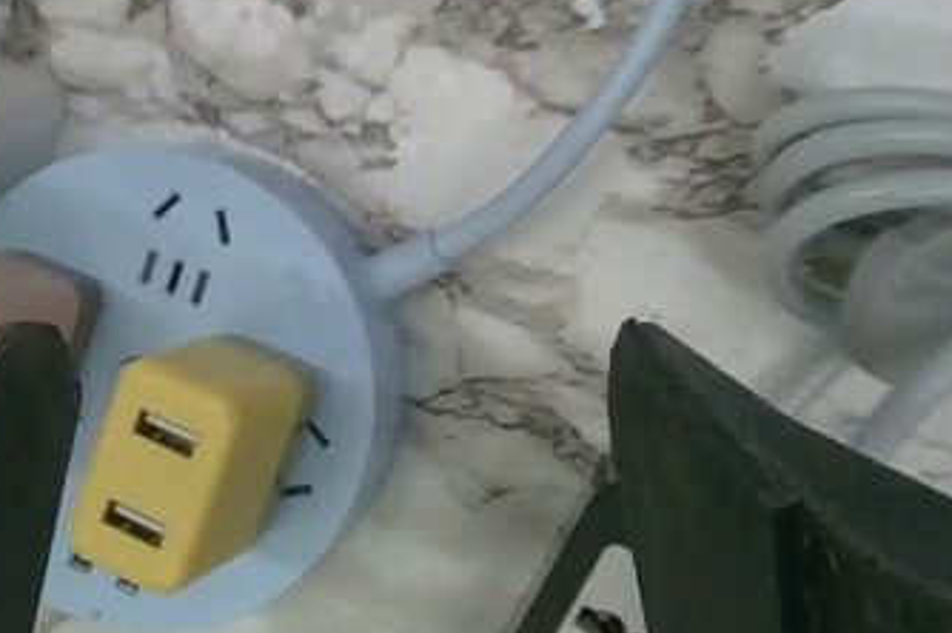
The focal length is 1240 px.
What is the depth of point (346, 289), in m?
0.262
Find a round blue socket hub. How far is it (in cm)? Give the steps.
Location: (215, 252)
Edges: (143, 149), (258, 605)
Size in pixels = √((258 - 143)² + (605 - 149)²) = 470 px
Physical size ≈ 10.2 cm
Depth = focal length · physical size / size in pixels = 1240 · 10.2 / 470 = 26.9 cm
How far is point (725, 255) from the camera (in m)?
0.273
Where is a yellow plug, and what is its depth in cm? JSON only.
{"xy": [206, 400], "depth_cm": 22.1}
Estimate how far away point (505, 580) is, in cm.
28.4
